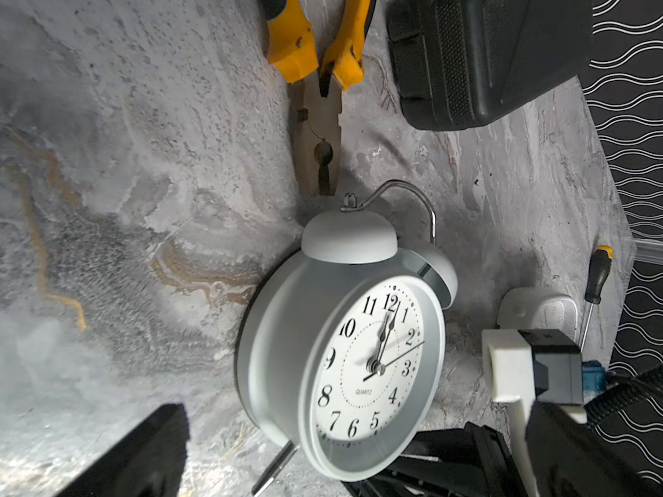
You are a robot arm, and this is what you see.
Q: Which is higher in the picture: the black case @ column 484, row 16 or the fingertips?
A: the black case @ column 484, row 16
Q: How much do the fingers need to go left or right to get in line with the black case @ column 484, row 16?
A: 6.6 cm to the right
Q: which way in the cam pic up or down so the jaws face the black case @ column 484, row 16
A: up
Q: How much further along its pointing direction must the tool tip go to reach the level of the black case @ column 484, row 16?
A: 15.5 cm
